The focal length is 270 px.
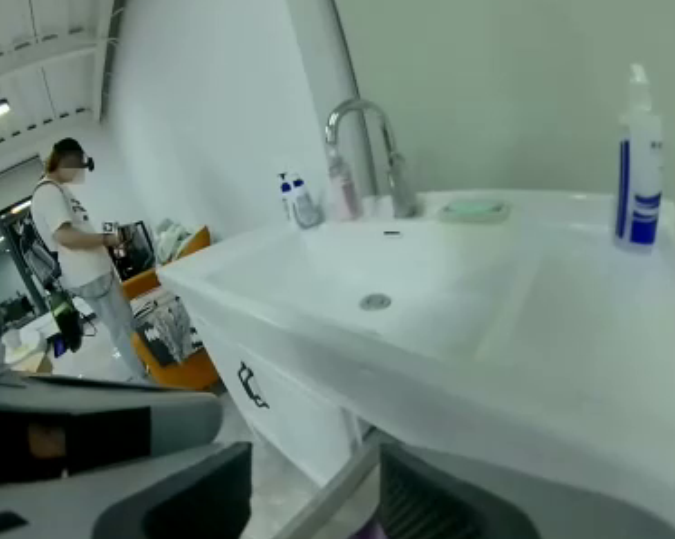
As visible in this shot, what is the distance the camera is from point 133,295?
2060 millimetres

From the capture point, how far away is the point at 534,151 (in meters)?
0.565

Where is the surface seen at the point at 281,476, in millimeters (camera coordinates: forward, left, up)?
(795, 191, -736)

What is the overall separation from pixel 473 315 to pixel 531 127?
0.490 meters

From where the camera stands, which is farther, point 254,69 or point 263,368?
point 254,69

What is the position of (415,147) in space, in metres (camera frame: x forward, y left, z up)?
(0.767, -0.226, 0.356)

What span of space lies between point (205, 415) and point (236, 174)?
3.926ft

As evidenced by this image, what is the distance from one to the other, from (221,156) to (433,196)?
98.4cm

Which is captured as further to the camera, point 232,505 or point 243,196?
point 243,196

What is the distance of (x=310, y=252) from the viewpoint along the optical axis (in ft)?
2.455

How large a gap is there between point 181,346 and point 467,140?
121.5 centimetres

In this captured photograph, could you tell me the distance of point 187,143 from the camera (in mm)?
1350

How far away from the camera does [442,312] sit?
46.0 centimetres

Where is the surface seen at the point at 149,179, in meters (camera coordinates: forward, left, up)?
(2.143, 1.684, 0.865)

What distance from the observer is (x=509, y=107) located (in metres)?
0.565

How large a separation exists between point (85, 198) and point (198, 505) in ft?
15.239

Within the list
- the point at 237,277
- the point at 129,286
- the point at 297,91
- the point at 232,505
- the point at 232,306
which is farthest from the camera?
the point at 129,286

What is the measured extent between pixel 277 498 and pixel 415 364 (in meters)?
0.936

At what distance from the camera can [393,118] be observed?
77.3cm

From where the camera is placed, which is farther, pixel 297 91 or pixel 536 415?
pixel 297 91

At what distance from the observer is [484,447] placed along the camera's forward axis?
4.81 inches

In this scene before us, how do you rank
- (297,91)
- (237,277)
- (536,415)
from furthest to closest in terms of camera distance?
(297,91) → (237,277) → (536,415)

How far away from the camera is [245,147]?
1.015 metres
